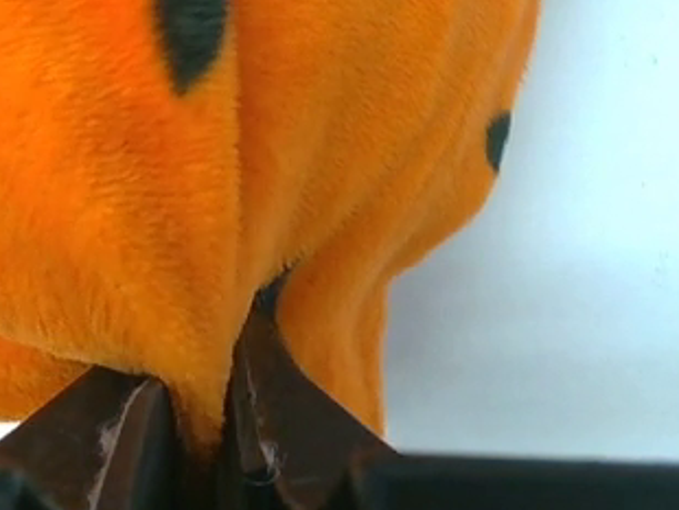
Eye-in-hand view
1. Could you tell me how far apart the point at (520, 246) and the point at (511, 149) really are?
About 31 millimeters.
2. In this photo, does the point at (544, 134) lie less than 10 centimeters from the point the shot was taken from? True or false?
False.
